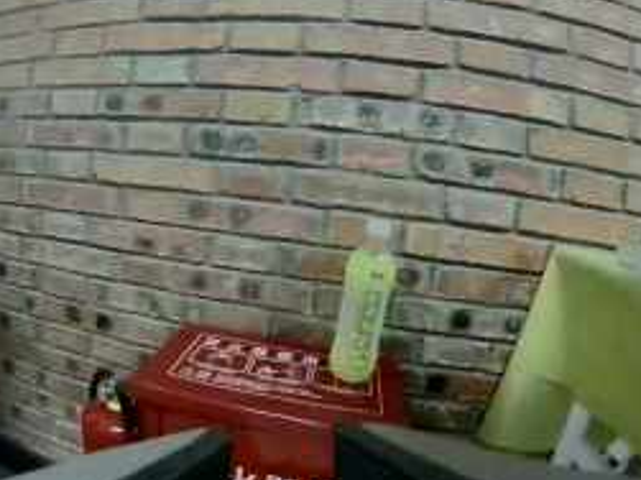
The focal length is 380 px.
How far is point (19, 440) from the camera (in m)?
0.80
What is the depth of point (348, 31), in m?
0.54
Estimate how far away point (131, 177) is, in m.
0.64
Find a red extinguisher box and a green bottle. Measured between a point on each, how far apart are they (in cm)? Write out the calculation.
Red extinguisher box: pixel (279, 402), depth ≈ 44.8 cm
Green bottle: pixel (371, 271), depth ≈ 46.4 cm
Offset across the image ≈ 19.5 cm
Depth offset = 46.4 − 44.8 = 1.6 cm
Total distance = √(offset across the image² + depth offset²) = √(19.5² + 1.6²) = 19.6 cm
